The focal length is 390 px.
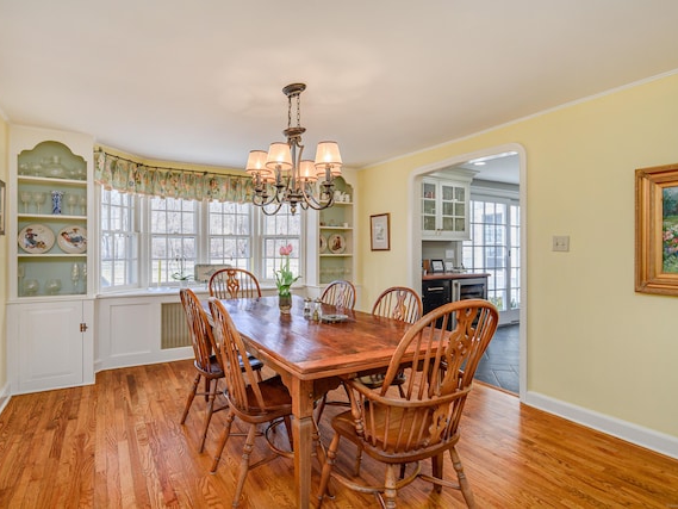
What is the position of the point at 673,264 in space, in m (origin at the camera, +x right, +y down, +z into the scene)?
(2.04, 0.06, 2.44)

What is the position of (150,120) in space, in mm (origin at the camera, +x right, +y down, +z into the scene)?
(-1561, -1104, 3183)

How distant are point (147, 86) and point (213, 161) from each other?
211cm

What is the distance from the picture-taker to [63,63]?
7.27ft

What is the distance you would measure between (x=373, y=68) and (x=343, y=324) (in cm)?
157

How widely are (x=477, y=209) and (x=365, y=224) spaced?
208cm

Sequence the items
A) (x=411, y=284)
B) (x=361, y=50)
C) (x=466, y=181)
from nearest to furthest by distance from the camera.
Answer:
(x=361, y=50) → (x=411, y=284) → (x=466, y=181)

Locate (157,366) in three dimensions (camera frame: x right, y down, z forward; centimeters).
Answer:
(-195, 121, 414)

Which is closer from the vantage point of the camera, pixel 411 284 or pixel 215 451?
pixel 215 451

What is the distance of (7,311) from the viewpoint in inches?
128

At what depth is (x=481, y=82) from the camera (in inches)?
99.9

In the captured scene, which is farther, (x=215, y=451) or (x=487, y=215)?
(x=487, y=215)

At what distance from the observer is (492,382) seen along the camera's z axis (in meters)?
3.76

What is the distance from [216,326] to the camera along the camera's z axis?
2015mm

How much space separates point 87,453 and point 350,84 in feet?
9.25

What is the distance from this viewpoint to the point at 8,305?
3.26 m

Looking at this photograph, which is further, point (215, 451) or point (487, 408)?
point (487, 408)

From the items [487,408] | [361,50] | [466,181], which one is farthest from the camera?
[466,181]

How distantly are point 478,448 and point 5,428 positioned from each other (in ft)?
10.5

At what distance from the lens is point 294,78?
242 centimetres

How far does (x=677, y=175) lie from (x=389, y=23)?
1983 mm

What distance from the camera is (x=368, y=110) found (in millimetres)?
3004

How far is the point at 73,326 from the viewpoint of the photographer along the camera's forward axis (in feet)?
11.6
